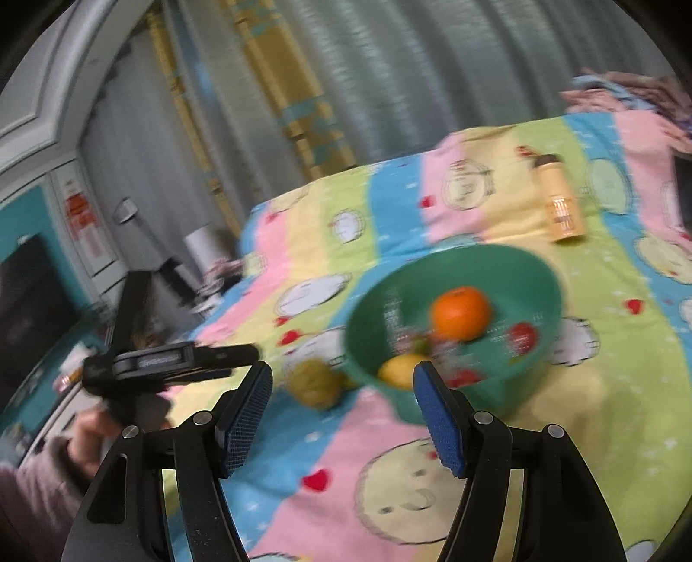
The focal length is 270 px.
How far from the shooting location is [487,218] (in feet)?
1.371

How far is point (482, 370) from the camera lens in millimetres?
219

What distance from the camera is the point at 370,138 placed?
0.830m

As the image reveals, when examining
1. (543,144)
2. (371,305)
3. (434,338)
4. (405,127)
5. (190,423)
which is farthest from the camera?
(405,127)

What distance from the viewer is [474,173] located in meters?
0.408

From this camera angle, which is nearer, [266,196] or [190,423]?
[190,423]

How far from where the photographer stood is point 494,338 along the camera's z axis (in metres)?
0.238

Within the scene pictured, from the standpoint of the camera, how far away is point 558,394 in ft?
0.510

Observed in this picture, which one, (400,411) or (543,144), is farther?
(543,144)

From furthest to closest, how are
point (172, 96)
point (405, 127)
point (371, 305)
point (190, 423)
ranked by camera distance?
point (172, 96) → point (405, 127) → point (371, 305) → point (190, 423)

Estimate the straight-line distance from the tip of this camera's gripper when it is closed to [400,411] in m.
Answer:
0.055

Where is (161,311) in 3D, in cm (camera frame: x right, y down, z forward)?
(-165.9, 14.4, 203.1)

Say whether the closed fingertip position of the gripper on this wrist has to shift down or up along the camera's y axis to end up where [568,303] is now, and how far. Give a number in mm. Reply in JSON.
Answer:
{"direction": "up", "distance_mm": 28}

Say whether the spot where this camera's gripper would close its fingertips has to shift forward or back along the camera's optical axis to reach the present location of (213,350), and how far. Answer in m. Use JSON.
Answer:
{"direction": "forward", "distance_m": 0.055}

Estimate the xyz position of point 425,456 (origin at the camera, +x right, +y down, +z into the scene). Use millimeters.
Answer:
(65, 128, 177)

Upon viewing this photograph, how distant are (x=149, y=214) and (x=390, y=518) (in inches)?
81.14

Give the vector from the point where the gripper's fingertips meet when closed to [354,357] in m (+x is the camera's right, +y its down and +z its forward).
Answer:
(0.008, 0.018, 0.103)

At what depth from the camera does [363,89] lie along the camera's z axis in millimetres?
743

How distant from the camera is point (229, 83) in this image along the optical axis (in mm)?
851

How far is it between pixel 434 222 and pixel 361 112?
611 mm

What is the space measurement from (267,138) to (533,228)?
107.3 cm

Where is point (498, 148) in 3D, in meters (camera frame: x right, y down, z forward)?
(0.288, -0.274, 0.380)

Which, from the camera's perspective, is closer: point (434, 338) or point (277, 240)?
point (434, 338)

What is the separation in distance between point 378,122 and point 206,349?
928mm

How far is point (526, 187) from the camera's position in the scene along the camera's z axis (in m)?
0.360

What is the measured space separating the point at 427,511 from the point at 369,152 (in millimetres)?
1001

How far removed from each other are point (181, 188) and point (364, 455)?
64.16 inches
